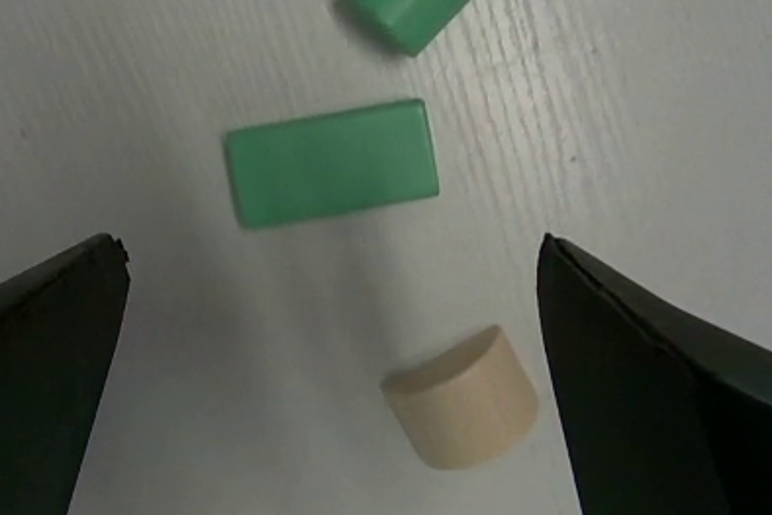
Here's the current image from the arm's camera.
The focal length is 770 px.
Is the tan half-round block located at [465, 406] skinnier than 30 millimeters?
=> nope
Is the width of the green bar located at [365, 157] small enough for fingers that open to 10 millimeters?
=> nope
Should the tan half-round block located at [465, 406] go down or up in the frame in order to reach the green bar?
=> up
